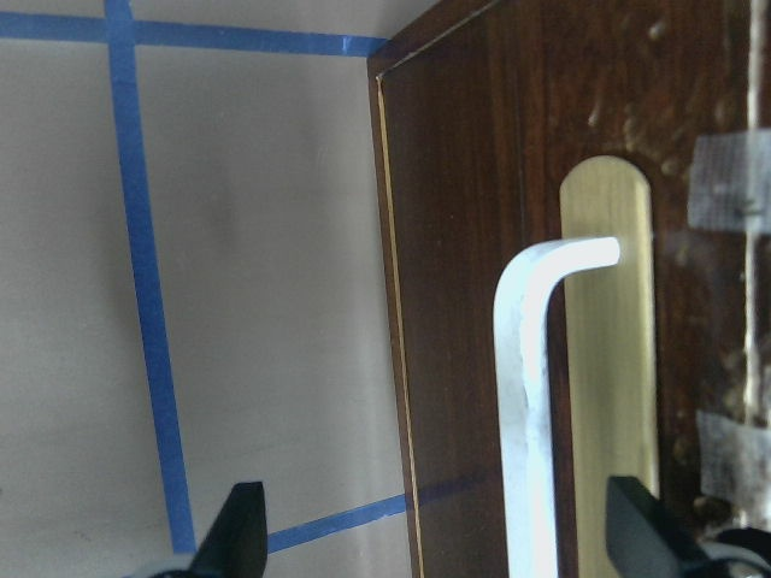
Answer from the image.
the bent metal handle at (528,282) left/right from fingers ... Right 0.022m
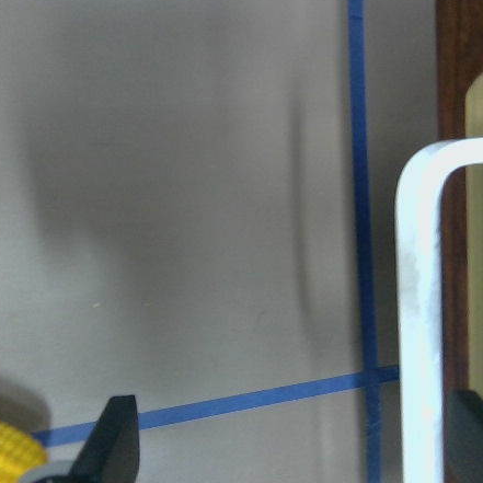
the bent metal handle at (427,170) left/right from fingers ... Right 0.048m
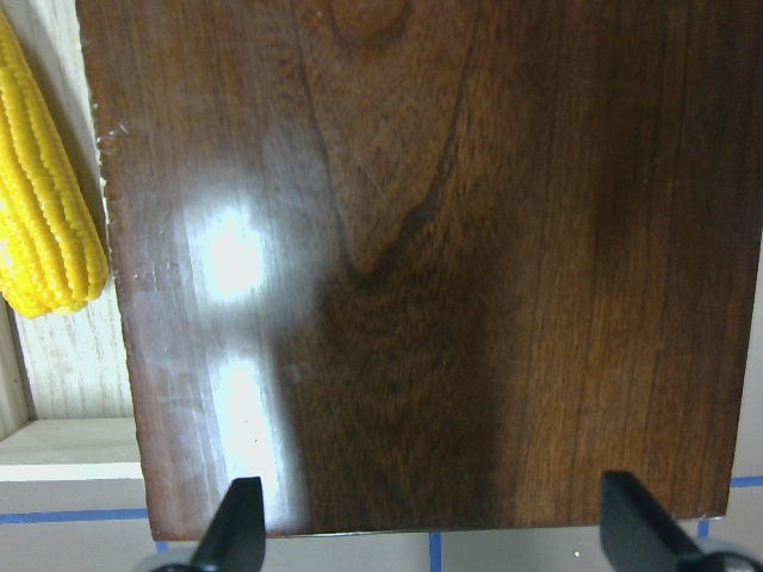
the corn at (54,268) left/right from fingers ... Left 0.188m
